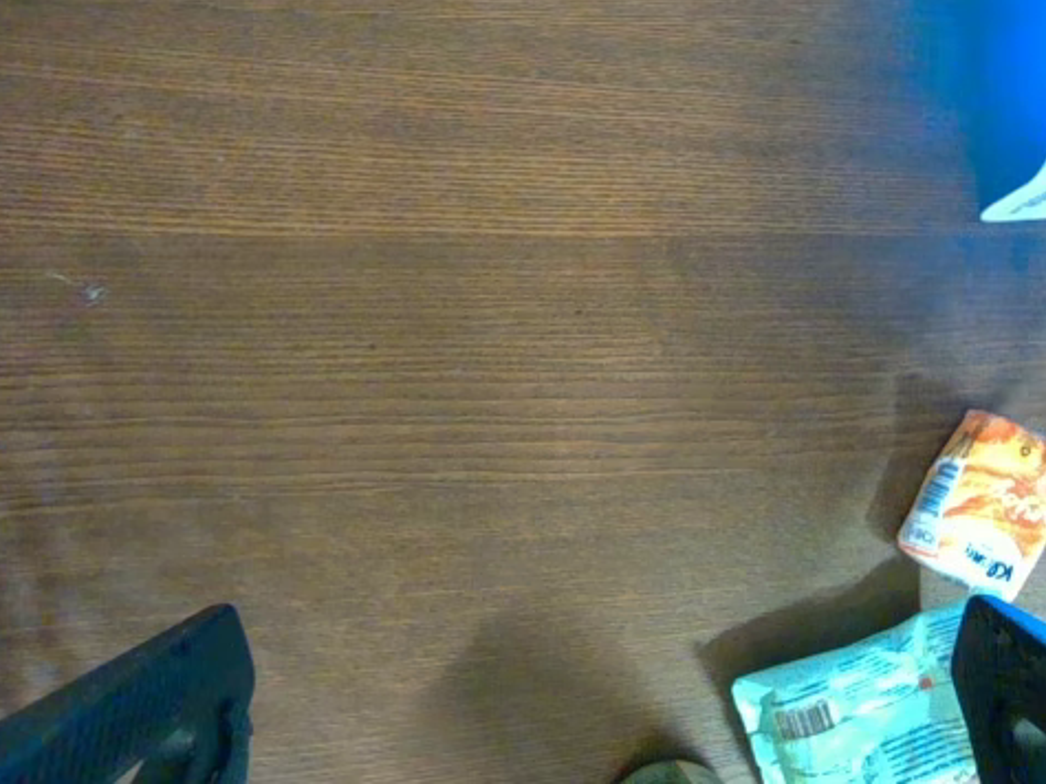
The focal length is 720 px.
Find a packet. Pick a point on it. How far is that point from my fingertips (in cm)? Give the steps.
Where the fingertips would meet: at (601, 644), depth ~ 9.5 cm
Packet: at (1005, 478), depth ~ 32.0 cm
Ahead = object depth - fingertip depth = 32.0 - 9.5 = 22.5 cm
Right of the fingertips ~ 18.0 cm
Down from the fingertips ~ 0.6 cm
Distance = sqrt(ahead**2 + right**2 + down**2) = sqrt(22.5**2 + 18.0**2 + 0.6**2) = 28.8 cm
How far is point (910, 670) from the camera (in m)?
0.313
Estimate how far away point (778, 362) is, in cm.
32.6
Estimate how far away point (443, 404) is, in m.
0.301
